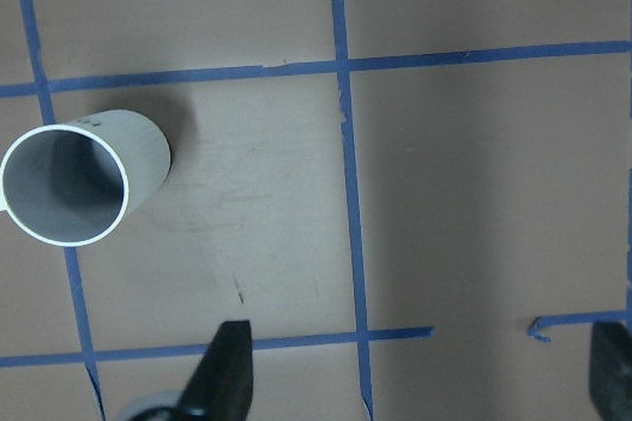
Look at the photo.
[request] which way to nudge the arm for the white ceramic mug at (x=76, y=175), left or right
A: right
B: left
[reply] B
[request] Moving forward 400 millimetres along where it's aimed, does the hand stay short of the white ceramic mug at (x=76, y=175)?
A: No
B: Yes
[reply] A
